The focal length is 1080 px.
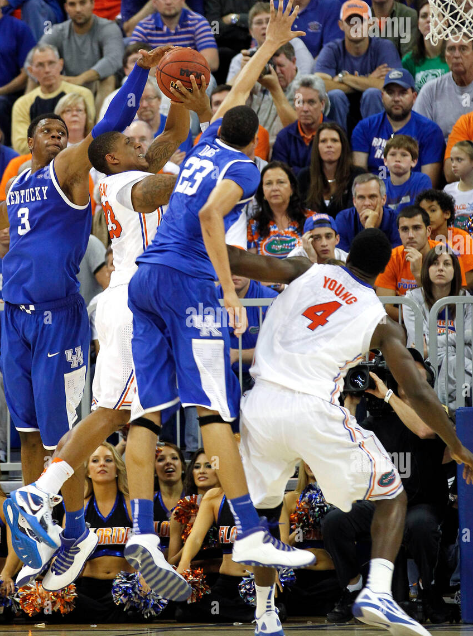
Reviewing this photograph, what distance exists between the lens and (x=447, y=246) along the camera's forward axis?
352 inches

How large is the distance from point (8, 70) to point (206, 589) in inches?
297

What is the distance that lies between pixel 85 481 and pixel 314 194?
350 centimetres

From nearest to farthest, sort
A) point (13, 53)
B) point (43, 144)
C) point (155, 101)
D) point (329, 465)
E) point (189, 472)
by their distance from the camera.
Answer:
1. point (329, 465)
2. point (43, 144)
3. point (189, 472)
4. point (155, 101)
5. point (13, 53)

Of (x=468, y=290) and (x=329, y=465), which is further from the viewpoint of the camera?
(x=468, y=290)

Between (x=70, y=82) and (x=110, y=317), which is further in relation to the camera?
(x=70, y=82)

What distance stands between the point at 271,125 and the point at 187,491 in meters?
4.51

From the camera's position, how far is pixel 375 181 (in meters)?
9.66

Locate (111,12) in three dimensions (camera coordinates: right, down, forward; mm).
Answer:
(-1570, -3842, 13718)

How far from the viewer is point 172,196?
649 cm

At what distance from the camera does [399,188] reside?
33.7ft

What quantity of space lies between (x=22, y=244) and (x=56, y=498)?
1679mm

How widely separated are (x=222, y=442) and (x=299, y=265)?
110cm

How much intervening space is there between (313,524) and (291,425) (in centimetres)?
239

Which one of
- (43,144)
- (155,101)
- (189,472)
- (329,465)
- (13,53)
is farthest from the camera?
(13,53)

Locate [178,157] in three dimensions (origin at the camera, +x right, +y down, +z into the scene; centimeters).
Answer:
(-57, -159, 1081)

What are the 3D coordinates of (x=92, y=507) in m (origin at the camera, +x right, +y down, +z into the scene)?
(-1.16, 1.53, 8.71)

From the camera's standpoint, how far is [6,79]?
43.3ft

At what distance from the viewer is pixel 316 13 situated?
40.1ft

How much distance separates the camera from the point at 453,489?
27.0 feet

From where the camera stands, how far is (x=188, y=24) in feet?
40.1

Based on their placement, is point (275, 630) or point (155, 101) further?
point (155, 101)

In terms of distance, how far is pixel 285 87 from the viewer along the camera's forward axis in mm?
11472
